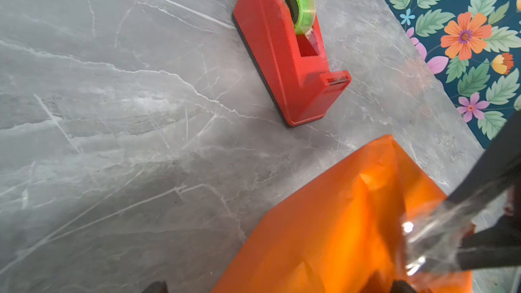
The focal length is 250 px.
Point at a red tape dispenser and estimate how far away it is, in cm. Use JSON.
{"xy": [276, 19], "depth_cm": 24.5}
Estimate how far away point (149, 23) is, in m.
0.239
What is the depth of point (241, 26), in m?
0.284
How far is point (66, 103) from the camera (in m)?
0.181
